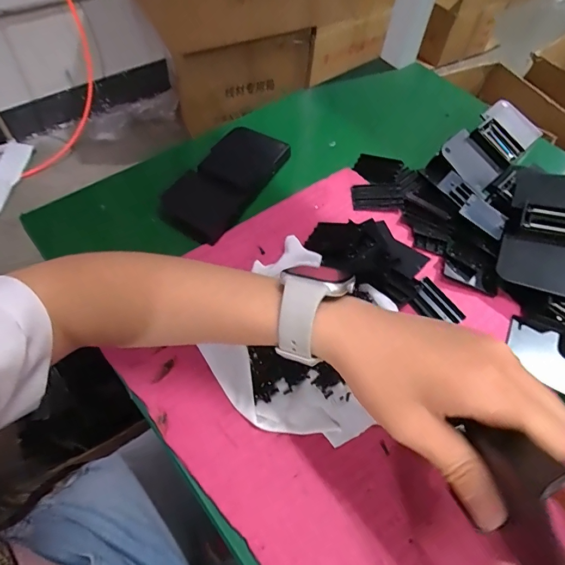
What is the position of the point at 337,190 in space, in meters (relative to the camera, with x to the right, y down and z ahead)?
(0.061, -0.102, 0.461)

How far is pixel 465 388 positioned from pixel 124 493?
0.46m

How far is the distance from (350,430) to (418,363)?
0.14m

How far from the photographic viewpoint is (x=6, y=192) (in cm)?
137.8

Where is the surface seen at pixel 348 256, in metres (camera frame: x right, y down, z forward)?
(0.063, -0.025, 0.390)

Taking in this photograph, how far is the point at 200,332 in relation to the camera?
0.910ft

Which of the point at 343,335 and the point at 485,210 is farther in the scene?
the point at 485,210

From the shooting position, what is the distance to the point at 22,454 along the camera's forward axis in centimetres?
87.1

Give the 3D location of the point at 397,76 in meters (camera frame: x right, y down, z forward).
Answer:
(0.172, -0.308, 0.617)

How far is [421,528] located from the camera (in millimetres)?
294

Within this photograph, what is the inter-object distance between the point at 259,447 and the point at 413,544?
0.13 meters

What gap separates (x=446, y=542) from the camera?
0.951 ft

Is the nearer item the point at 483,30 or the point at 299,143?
the point at 299,143

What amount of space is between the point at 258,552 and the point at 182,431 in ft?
0.33

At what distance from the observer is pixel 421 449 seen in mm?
202

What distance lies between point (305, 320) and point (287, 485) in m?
0.15

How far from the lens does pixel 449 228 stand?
0.43 meters

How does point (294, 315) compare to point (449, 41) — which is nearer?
point (294, 315)

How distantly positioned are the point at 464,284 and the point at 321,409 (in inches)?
7.60

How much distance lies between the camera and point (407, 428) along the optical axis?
0.665 feet

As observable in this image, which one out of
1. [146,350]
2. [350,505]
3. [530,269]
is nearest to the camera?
[350,505]

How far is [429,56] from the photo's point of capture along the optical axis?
6.118ft

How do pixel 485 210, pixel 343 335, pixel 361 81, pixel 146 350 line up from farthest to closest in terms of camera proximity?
pixel 361 81 → pixel 485 210 → pixel 146 350 → pixel 343 335
